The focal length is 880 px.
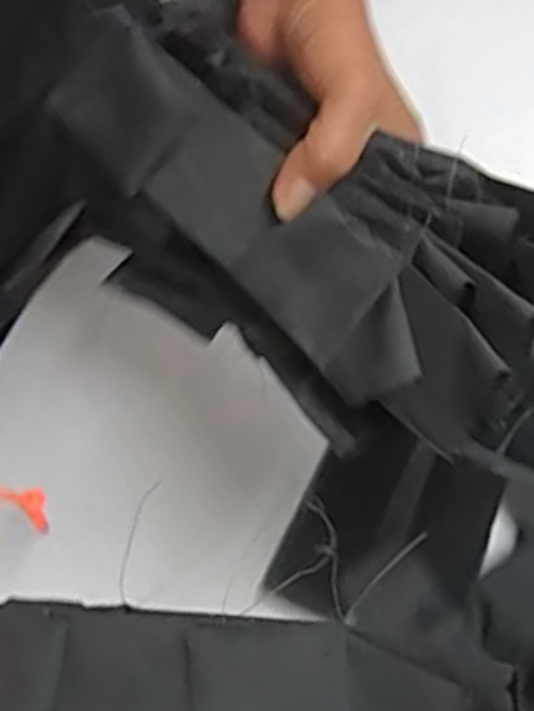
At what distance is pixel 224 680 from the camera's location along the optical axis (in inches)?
11.53

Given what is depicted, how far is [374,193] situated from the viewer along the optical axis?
31.5cm

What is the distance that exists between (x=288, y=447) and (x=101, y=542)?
113 mm

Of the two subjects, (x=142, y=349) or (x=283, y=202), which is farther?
(x=142, y=349)

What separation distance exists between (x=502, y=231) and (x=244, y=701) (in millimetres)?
173

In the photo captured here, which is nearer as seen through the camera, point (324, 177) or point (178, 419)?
point (324, 177)

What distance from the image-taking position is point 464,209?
0.297 metres

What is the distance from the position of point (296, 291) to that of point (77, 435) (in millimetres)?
225

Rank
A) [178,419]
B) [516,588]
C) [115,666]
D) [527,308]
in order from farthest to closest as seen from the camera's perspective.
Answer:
[178,419]
[516,588]
[115,666]
[527,308]

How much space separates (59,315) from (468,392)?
11.15 inches

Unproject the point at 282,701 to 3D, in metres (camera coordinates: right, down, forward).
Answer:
(0.005, 0.109, 0.288)

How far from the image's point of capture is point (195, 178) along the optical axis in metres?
0.327

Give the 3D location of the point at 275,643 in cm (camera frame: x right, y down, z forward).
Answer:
(0.3, 9.2, 29.1)

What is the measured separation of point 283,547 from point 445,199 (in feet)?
0.754

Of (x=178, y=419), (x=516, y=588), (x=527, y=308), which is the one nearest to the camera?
(x=527, y=308)

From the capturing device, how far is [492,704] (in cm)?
26.3

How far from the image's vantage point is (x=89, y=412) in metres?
0.495

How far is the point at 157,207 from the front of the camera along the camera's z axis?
33.6 cm

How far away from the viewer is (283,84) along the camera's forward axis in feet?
1.073

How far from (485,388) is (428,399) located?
2.3cm

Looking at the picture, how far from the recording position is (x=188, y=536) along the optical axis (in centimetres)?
47.7

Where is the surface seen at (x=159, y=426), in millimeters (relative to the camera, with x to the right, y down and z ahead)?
(-59, 38, 490)

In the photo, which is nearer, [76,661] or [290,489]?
[76,661]
